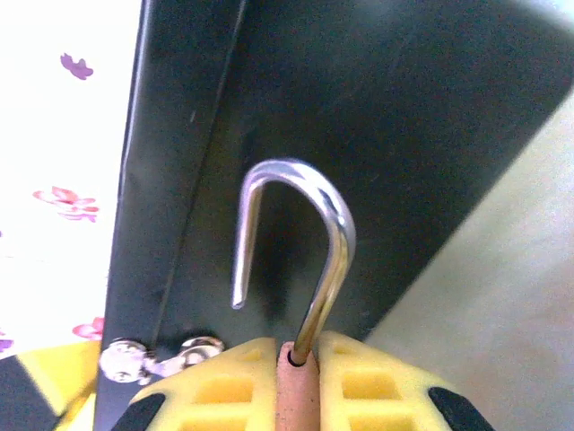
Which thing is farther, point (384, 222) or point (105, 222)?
point (105, 222)

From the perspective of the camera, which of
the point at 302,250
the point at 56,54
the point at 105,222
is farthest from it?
the point at 105,222

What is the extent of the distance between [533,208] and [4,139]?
68.0 cm

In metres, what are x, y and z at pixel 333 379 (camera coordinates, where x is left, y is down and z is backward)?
(-0.009, 0.032, -0.068)

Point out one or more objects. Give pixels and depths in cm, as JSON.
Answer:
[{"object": "silver latch", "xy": [167, 367], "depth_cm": 10.1}, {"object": "padlock", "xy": [300, 403], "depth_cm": 7.4}]

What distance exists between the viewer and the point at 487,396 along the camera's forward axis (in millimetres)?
79

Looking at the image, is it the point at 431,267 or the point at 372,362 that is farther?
the point at 431,267

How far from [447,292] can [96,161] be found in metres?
0.610

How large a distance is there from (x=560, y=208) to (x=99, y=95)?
56.1 cm

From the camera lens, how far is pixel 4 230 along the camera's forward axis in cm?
66.8

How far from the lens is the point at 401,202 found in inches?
3.08

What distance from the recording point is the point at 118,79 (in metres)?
0.481

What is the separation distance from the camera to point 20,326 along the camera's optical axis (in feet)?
2.181

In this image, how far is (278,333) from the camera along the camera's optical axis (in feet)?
0.334

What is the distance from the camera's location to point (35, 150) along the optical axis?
0.548 metres

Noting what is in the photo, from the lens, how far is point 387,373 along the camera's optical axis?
0.232ft

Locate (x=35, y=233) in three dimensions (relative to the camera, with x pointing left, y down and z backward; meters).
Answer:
(0.501, 0.033, -0.681)

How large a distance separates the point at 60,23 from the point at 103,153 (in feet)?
0.633
